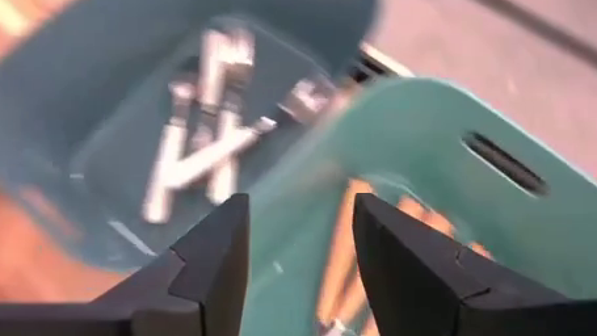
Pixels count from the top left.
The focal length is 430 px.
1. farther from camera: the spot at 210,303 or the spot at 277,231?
The spot at 277,231
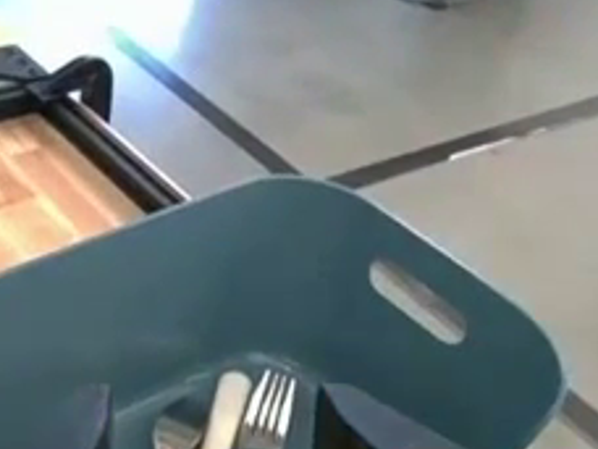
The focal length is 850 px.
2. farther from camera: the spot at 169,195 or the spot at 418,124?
The spot at 418,124
